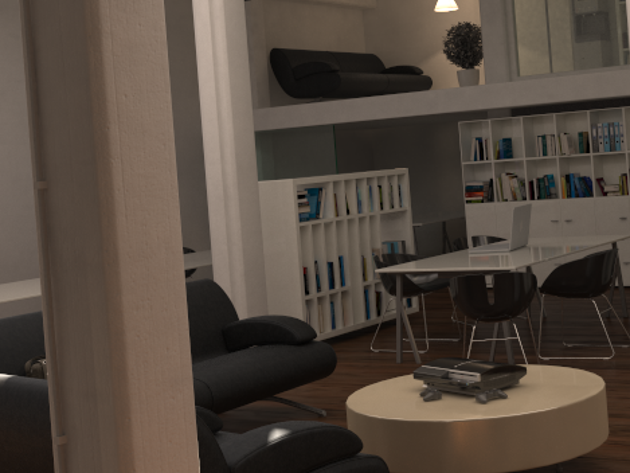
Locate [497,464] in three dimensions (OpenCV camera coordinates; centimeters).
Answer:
(103, 127, 671)

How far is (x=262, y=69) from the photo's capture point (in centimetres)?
2034

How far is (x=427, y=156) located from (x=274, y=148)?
446 cm

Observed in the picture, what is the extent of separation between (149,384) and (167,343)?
0.17m

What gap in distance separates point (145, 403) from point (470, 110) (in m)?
12.9

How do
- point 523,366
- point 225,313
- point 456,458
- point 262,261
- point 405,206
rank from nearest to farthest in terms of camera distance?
point 456,458 < point 523,366 < point 225,313 < point 262,261 < point 405,206

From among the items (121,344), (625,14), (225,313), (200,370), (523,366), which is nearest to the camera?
(121,344)

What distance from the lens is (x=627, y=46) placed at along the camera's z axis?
53.7 ft

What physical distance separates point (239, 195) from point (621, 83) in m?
5.89

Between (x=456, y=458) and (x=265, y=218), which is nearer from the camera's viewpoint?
(x=456, y=458)

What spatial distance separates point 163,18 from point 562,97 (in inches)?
471

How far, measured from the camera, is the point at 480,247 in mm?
13154

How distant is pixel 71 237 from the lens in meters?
4.53

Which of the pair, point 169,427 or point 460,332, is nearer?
point 169,427

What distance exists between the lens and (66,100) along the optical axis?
14.7ft

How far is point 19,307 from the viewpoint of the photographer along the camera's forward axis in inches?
656

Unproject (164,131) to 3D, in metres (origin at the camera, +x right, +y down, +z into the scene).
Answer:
(-0.57, -0.41, 4.65)

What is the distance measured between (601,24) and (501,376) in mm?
10456

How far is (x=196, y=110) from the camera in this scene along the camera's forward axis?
1954cm

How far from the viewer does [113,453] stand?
177 inches

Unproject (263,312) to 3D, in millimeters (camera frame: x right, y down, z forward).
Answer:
(-520, 785, 12668)

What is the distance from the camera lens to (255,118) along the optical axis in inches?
752

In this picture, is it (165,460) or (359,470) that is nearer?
(165,460)
